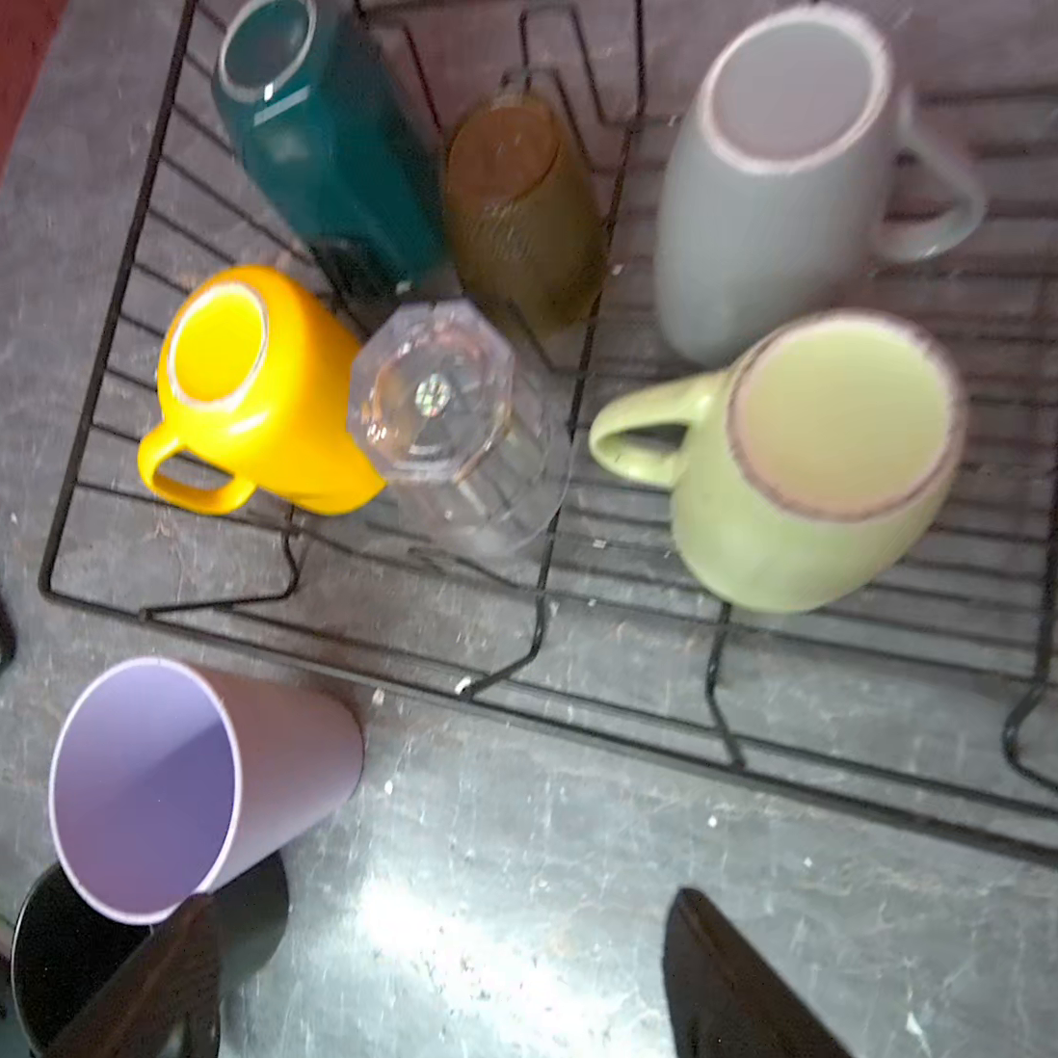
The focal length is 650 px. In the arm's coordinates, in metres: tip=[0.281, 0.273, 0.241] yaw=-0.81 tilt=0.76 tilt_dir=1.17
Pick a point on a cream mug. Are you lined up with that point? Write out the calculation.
Cream mug: at (809, 461)
Where the gripper would land if it went straight down: (608, 788)
Offset right in the picture ~ 0.073 m
Offset up in the picture ~ 0.094 m
Picture right, in the arm's axes = (cos(yaw), sin(yaw)) = (cos(-0.81), sin(-0.81)) = (0.689, -0.724)
Picture up, in the arm's axes = (-sin(yaw), cos(yaw)) = (0.724, 0.689)
Move = offset right * picture right + offset up * picture up = 0.073 * (0.689, -0.724) + 0.094 * (0.724, 0.689) = (0.118, 0.012) m
Goal = tip + move = (0.281, 0.273) + (0.118, 0.012) = (0.399, 0.285) m
Distance to move = sqrt(0.118**2 + 0.012**2) = 0.119 m
Lined up (within 0.02 m)? 0.119 >= 0.02, so no
